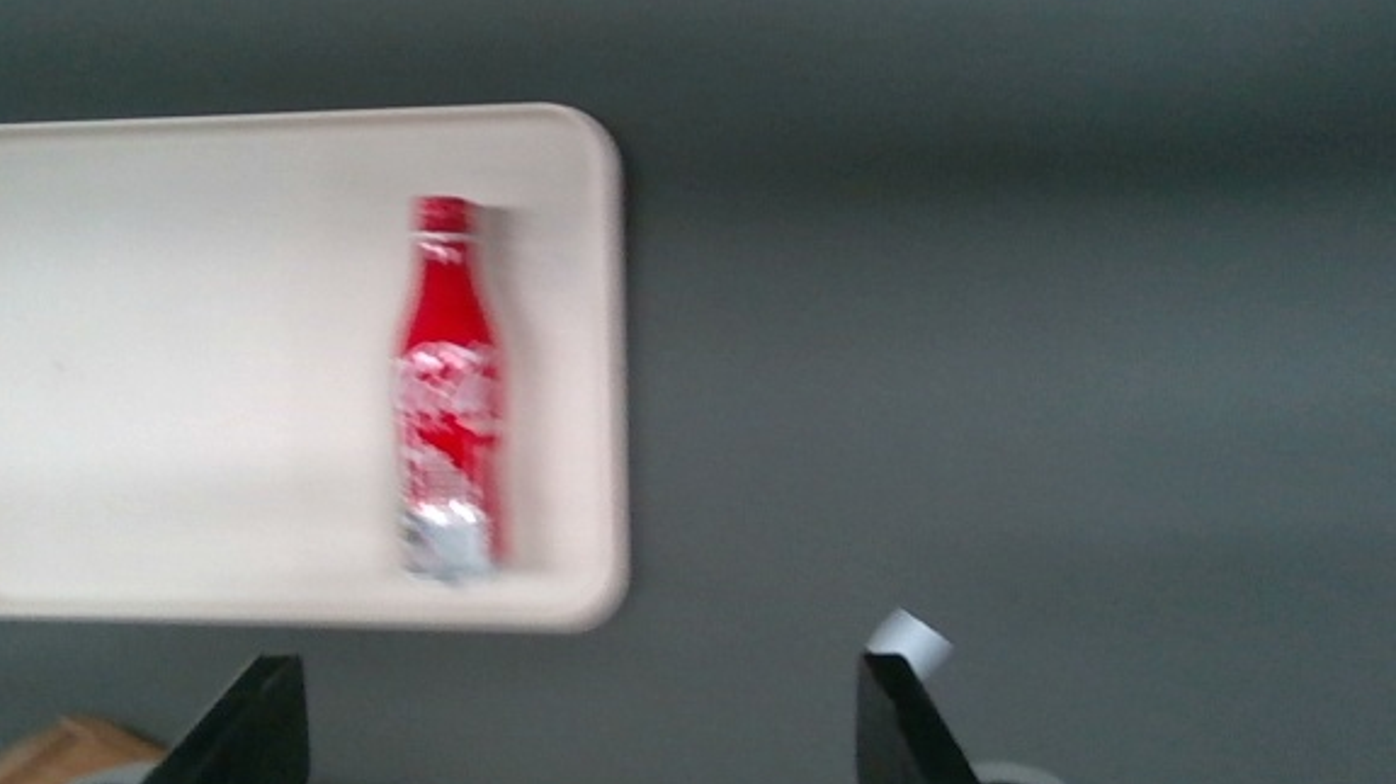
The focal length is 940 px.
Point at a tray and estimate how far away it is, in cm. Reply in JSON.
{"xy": [159, 375], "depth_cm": 50.2}
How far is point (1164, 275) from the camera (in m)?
0.464
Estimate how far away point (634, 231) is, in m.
0.483
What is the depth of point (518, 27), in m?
0.482
